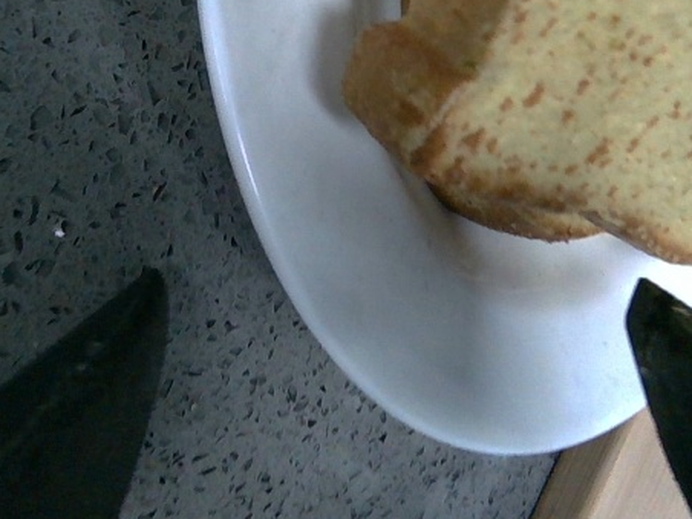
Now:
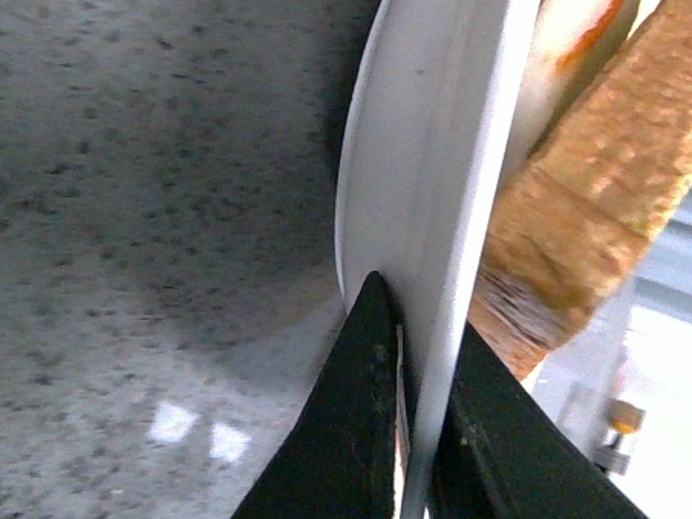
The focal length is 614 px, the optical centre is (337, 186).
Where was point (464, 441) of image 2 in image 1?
on the gripper
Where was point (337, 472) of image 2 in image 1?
on the gripper
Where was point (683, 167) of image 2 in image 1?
moved
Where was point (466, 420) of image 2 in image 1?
on the gripper
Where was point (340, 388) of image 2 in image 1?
on the gripper
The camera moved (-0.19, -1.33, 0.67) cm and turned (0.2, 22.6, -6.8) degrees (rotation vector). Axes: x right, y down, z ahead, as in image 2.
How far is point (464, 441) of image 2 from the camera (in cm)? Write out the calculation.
Same point in image 1: it moves with the camera, so can't triangulate
Depth ≈ 6.6 cm
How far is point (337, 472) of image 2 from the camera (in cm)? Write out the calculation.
Same point in image 1: it moves with the camera, so can't triangulate
Depth ≈ 6.0 cm
